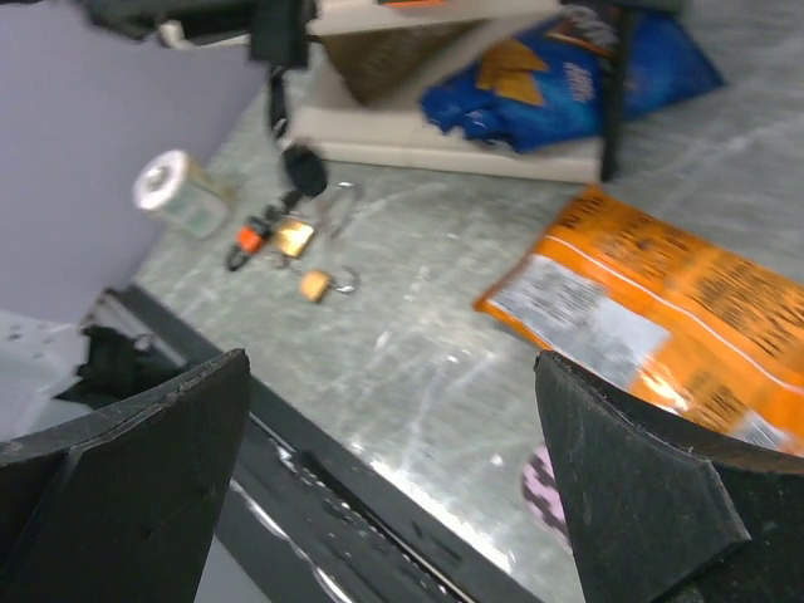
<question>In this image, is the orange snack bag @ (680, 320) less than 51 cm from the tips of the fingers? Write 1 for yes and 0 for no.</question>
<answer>1</answer>
